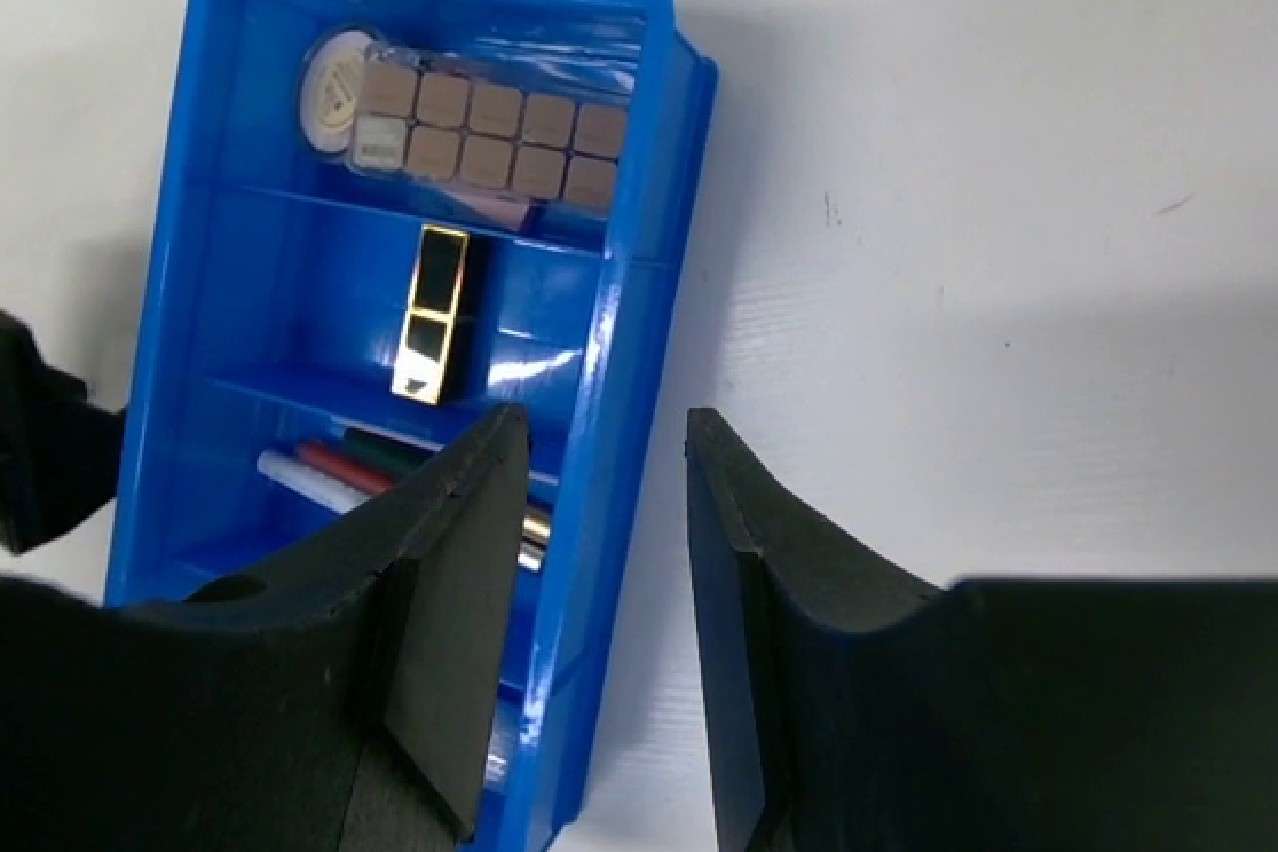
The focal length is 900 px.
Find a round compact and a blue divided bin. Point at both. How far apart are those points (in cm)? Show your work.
Round compact: at (335, 65), depth ≈ 38.3 cm
Blue divided bin: at (285, 248), depth ≈ 40.8 cm
Offset in the image plane ≈ 8.3 cm
Depth offset = 40.8 − 38.3 = 2.5 cm
Straight-line distance = √(offset in the image plane² + depth offset²) = √(8.3² + 2.5²) = 8.7 cm
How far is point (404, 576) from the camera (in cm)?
8.1
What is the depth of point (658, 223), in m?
0.330
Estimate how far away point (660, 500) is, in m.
0.377
